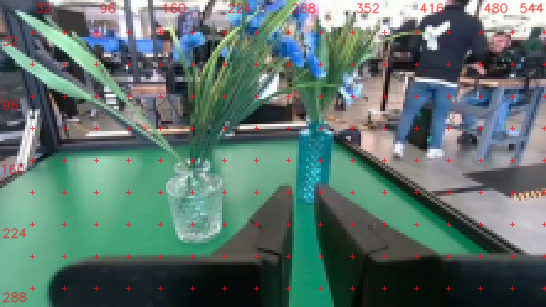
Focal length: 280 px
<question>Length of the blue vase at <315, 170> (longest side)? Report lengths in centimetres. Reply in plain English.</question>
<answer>It comes to about 13.2 centimetres.</answer>
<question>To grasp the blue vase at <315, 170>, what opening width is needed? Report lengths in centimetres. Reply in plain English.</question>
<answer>I'd say 5.1 centimetres.</answer>
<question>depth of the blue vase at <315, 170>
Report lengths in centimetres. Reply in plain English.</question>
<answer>About 43.3 centimetres from the camera.</answer>
